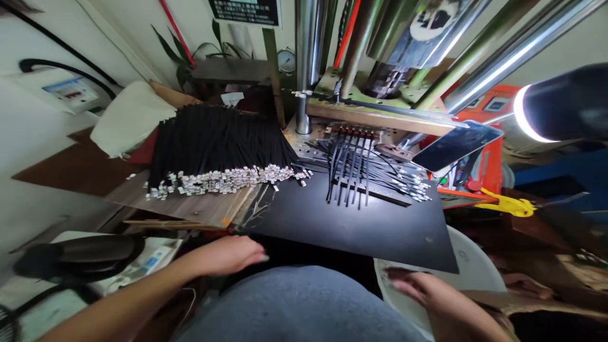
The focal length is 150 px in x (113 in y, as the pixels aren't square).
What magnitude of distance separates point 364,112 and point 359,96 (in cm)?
6.8

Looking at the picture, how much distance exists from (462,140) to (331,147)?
1.007 feet

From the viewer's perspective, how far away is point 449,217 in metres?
1.153

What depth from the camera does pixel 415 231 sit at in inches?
12.41

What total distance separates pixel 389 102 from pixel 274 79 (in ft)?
0.832

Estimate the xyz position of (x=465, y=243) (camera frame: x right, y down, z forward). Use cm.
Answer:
(64.7, 41.4, 61.5)

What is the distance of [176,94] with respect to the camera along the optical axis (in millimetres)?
654

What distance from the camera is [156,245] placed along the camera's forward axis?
0.648 m

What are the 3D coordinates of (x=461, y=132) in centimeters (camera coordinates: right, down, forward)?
(34.6, -11.1, 33.8)

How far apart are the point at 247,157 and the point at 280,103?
224 mm

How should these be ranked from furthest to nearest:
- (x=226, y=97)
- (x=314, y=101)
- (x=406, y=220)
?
1. (x=226, y=97)
2. (x=406, y=220)
3. (x=314, y=101)

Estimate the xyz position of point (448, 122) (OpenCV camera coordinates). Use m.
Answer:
(0.239, -0.107, 0.256)

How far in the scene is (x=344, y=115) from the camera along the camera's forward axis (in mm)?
268

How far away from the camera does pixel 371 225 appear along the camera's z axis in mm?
317

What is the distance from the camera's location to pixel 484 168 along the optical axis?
478 mm

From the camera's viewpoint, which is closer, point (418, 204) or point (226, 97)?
point (418, 204)

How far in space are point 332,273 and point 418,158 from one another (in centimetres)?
42.7

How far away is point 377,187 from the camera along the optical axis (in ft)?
1.177

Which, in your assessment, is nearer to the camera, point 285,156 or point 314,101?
point 314,101

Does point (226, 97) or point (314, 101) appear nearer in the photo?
point (314, 101)

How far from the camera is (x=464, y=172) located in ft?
1.558

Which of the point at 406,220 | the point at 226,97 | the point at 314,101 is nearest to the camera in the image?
the point at 314,101

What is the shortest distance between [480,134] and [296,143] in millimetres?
438
